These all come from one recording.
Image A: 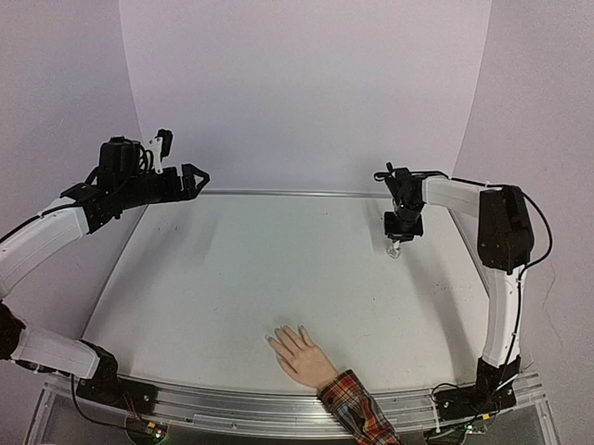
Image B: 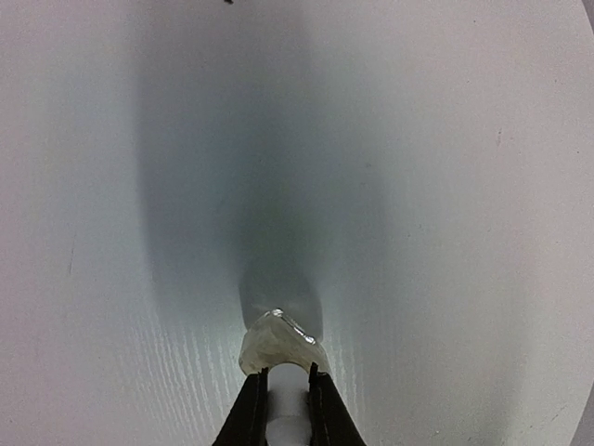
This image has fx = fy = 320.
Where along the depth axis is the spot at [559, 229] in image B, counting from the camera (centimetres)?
roughly 15.0 cm
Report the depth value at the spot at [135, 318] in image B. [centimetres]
roughly 13.9 cm
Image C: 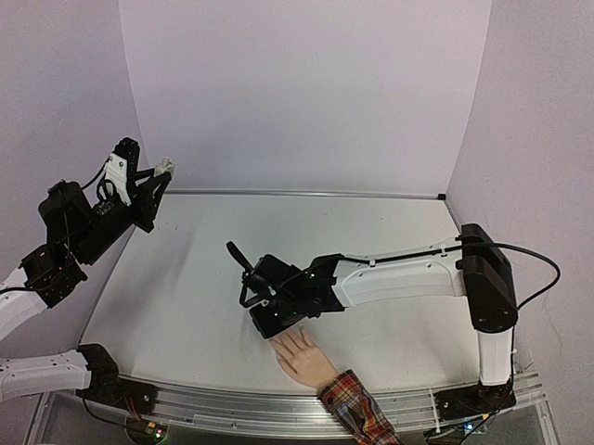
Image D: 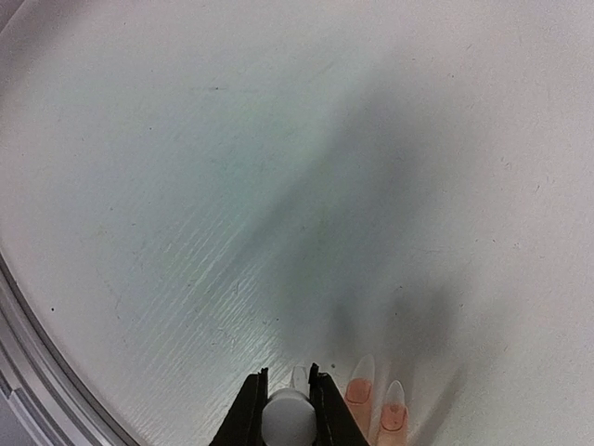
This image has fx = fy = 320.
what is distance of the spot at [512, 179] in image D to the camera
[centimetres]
roughly 14.4 cm
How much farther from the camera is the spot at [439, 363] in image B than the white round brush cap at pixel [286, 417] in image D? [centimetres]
8.1 cm
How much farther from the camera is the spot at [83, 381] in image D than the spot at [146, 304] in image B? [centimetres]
3.2 cm
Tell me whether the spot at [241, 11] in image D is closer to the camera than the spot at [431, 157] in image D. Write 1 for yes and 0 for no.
0
